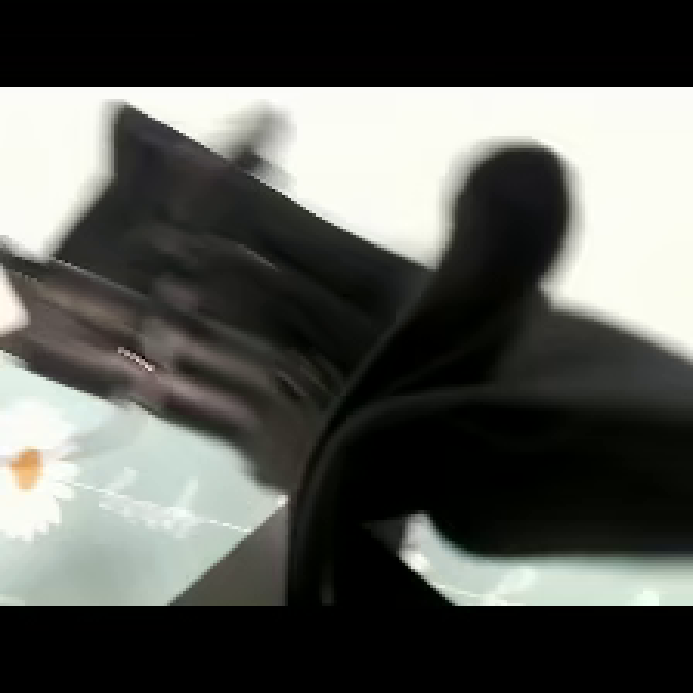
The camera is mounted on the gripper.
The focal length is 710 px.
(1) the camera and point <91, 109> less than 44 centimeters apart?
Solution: no
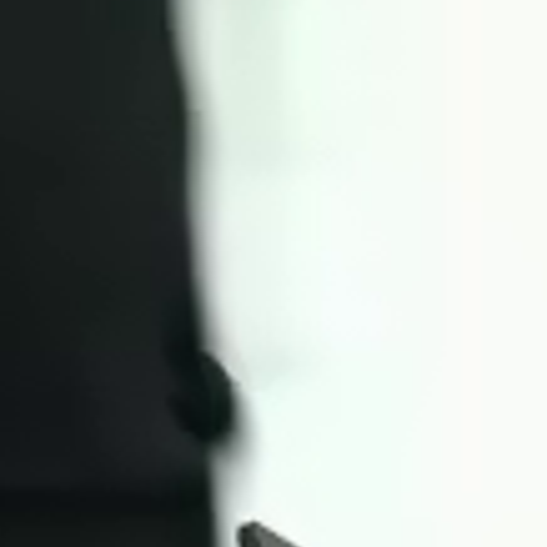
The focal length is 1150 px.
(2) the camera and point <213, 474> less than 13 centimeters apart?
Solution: no
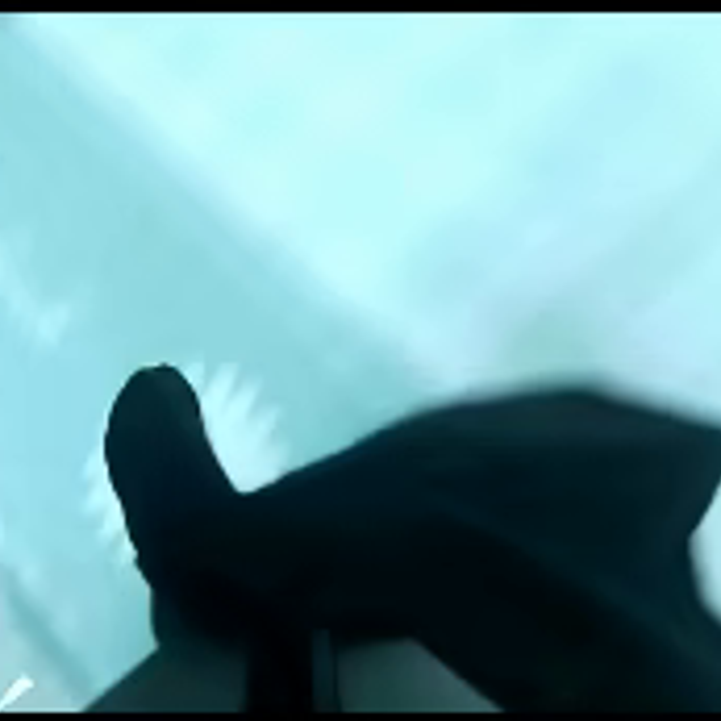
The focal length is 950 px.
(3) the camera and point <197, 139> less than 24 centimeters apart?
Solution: no
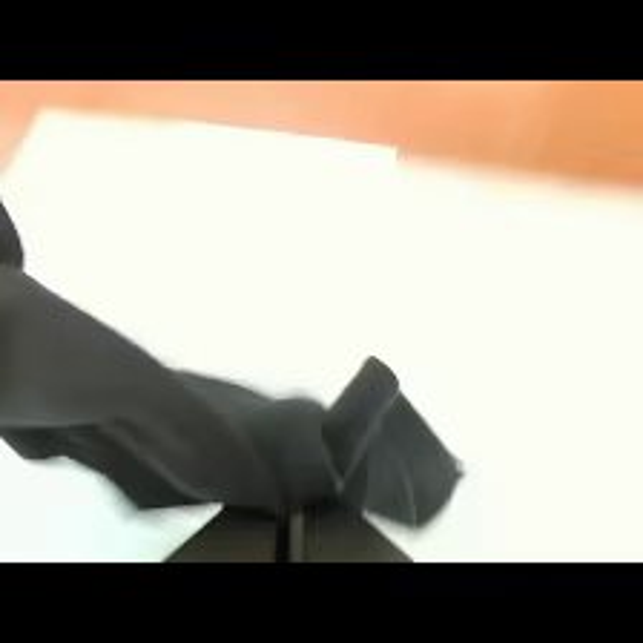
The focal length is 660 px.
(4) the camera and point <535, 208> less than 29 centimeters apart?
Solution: no
